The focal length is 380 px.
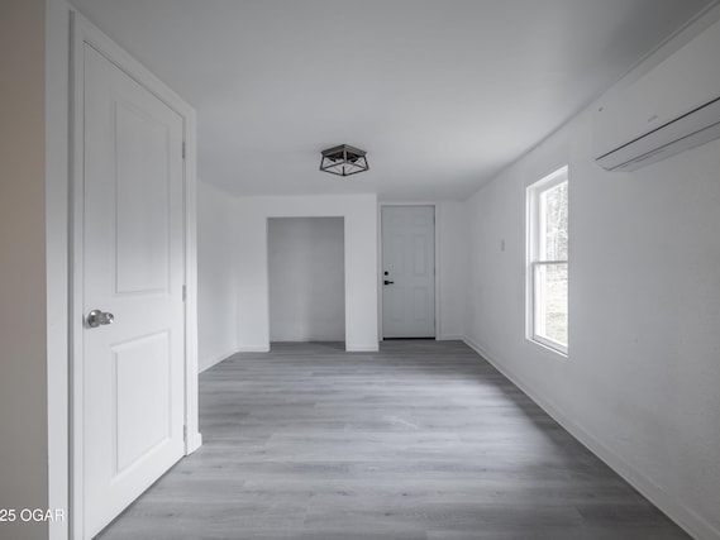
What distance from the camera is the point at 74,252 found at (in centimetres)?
157

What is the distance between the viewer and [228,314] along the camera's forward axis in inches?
213

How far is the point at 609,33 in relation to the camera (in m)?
1.65

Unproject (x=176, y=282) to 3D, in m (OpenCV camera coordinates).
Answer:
(-1.11, 0.08, 2.34)

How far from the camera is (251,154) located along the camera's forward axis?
11.5 ft

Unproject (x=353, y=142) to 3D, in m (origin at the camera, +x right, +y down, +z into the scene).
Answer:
(-0.05, -1.05, 3.10)

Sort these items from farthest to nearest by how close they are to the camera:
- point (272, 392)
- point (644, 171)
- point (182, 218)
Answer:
point (272, 392) > point (182, 218) > point (644, 171)

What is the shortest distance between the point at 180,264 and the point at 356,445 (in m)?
1.63

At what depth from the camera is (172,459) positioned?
2306 millimetres

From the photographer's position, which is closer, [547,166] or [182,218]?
[182,218]

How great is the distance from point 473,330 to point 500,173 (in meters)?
2.40

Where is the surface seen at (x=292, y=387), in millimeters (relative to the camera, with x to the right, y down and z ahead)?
(-672, 1186, 3838)

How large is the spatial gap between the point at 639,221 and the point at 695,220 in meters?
0.36

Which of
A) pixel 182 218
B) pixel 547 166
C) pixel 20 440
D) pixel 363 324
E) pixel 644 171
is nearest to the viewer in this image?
pixel 20 440

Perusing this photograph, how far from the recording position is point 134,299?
6.45 feet

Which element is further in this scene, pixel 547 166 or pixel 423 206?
pixel 423 206

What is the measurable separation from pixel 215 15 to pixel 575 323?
109 inches

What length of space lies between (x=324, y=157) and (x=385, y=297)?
10.8 ft

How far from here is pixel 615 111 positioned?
1853mm

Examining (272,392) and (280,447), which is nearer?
(280,447)

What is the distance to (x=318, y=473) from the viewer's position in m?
2.20

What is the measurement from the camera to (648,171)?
189 centimetres

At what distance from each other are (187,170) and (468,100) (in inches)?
72.1
